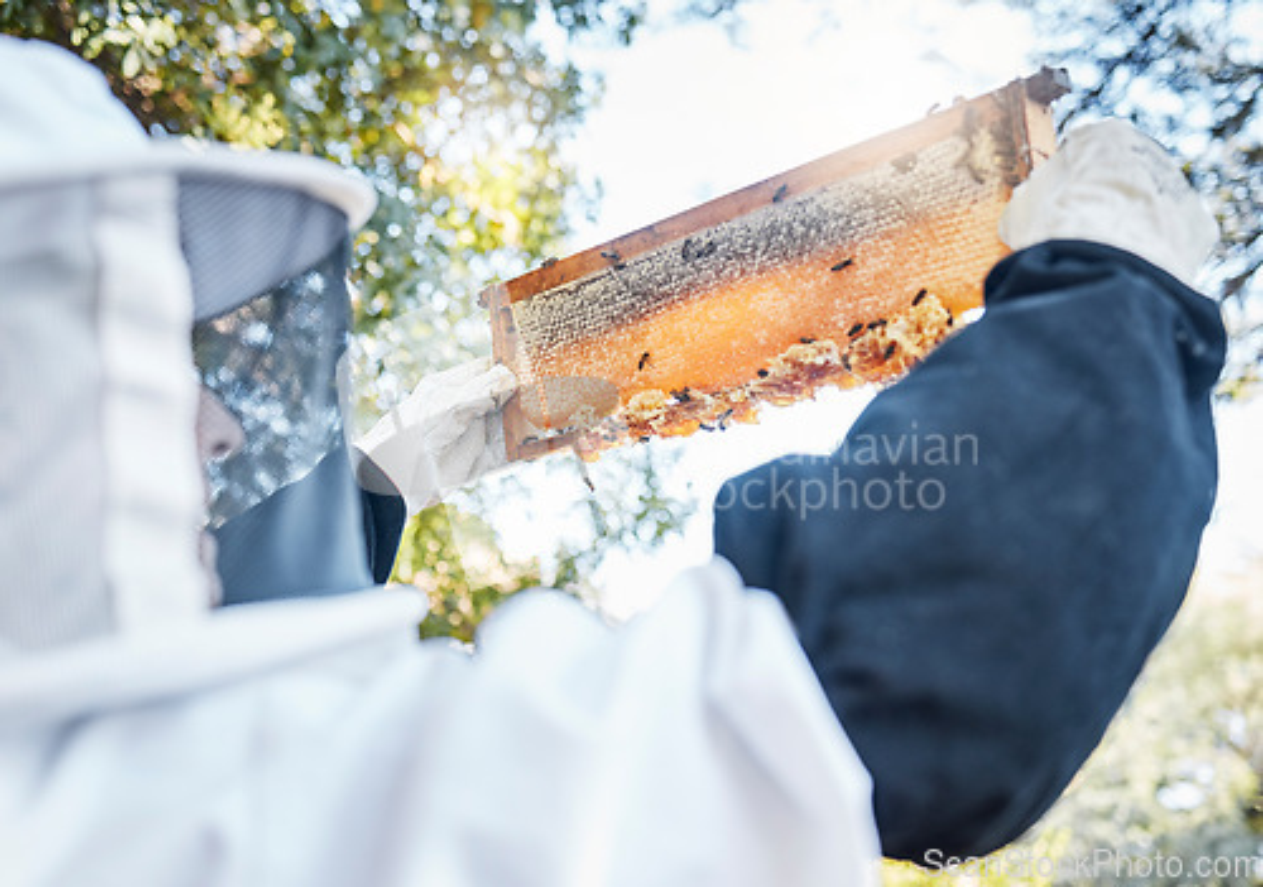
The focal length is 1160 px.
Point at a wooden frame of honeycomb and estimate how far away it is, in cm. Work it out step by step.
Pixel: (771, 286)
Opposite edges: (508, 408), (1054, 145)
Size in pixels = √((1054 − 508)² + (408 − 145)²) = 606 px
True size ≈ 46.1 cm
Distance from the camera = focal length × true size / size in pixels = 1160 × 46.1 / 606 = 88.2 cm
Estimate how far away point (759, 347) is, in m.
0.90
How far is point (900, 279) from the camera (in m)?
0.80
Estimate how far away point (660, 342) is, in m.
0.95
